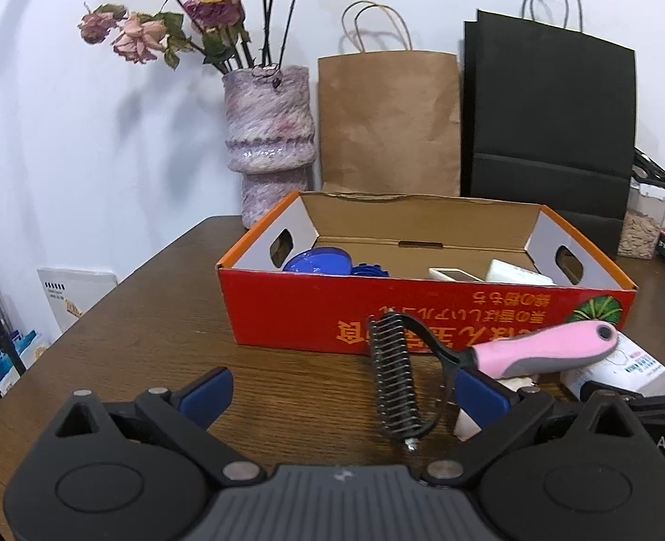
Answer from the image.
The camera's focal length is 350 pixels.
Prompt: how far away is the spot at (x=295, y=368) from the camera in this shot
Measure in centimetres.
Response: ~24.9 centimetres.

